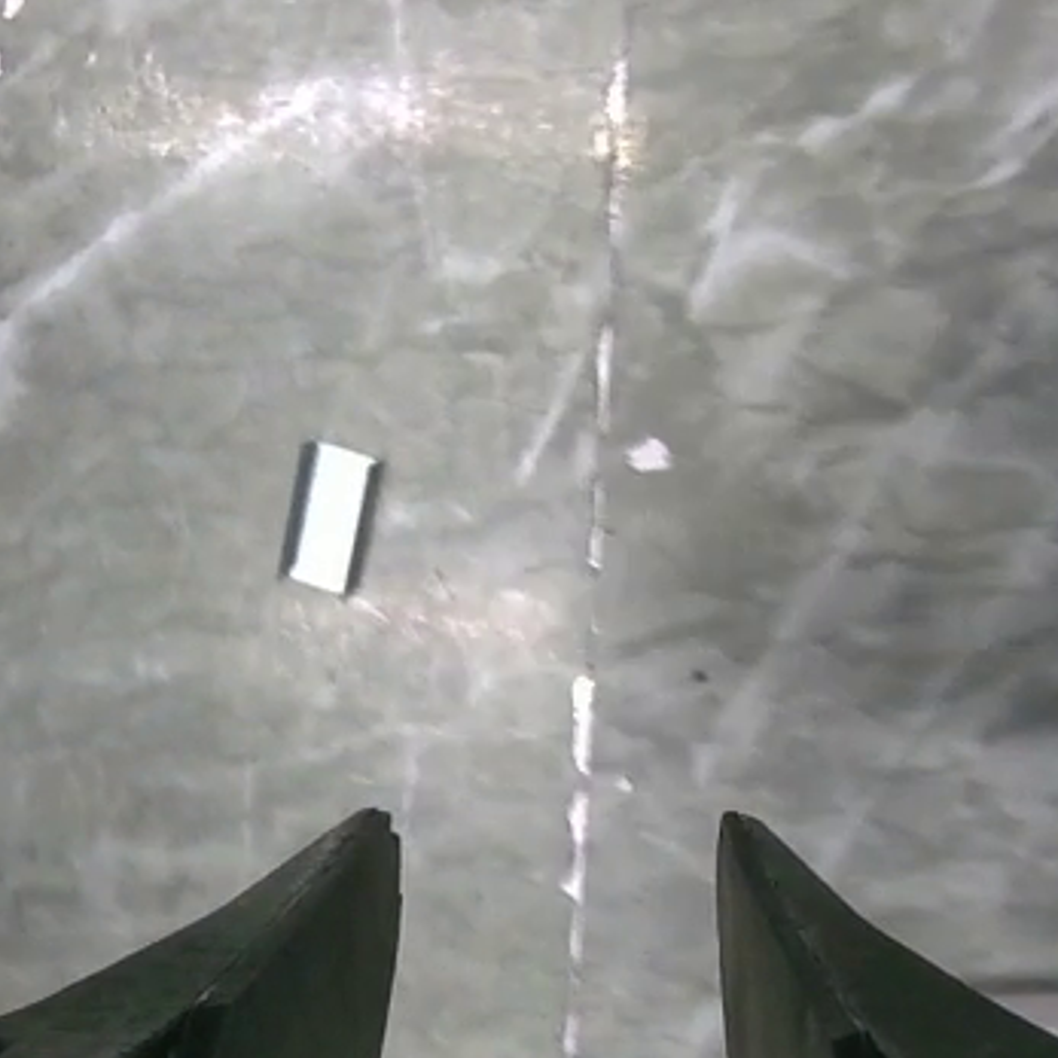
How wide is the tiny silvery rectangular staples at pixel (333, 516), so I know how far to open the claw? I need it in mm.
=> It measures about 15 millimeters.
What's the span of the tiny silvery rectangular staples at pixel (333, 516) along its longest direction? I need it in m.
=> It's about 0.026 meters long.
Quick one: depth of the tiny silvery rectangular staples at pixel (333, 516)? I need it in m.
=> I'd say 0.216 meters.
